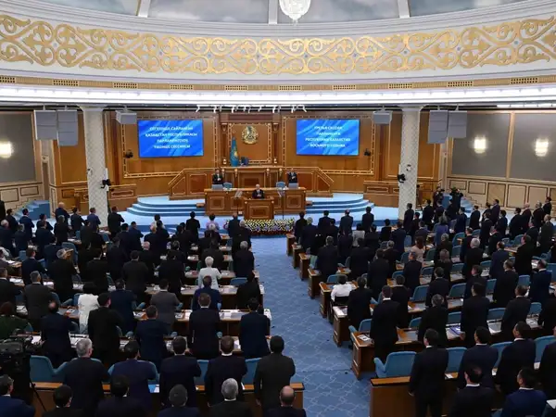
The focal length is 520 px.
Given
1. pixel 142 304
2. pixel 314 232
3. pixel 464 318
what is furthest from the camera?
pixel 314 232

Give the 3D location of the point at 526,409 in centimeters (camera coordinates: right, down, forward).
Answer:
(240, 194, 509)

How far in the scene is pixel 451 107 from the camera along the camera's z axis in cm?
2199

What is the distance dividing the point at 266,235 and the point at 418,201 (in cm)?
804

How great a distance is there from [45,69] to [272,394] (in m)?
10.8

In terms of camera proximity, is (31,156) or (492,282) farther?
(31,156)

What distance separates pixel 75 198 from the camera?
21.6m

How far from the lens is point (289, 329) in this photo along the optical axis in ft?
33.5

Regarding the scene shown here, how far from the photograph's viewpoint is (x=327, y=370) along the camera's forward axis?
849cm

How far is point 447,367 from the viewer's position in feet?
20.9

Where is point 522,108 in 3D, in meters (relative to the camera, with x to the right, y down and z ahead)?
(10.32, -4.21, 22.29)

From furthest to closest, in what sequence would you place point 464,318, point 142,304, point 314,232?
1. point 314,232
2. point 142,304
3. point 464,318

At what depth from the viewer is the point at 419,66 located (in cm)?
1526

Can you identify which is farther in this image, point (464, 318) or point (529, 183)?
point (529, 183)

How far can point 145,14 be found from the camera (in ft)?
52.1

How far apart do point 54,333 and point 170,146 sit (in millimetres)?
17329

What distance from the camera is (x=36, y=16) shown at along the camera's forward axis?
12.5 meters

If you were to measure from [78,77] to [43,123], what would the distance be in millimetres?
2916

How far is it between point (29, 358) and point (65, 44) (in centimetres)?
997

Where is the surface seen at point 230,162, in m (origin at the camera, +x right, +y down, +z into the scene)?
(-2.20, -2.12, 24.04)

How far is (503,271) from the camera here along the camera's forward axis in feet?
30.0

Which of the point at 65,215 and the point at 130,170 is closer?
the point at 65,215

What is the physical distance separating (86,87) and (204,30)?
3880 millimetres
